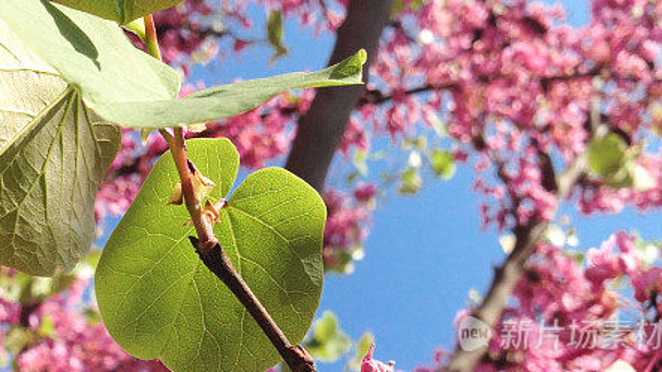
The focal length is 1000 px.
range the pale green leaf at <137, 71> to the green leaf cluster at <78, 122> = 2 centimetres.
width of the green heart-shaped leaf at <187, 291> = 5 centimetres.
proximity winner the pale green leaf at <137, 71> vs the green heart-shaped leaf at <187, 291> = The pale green leaf.
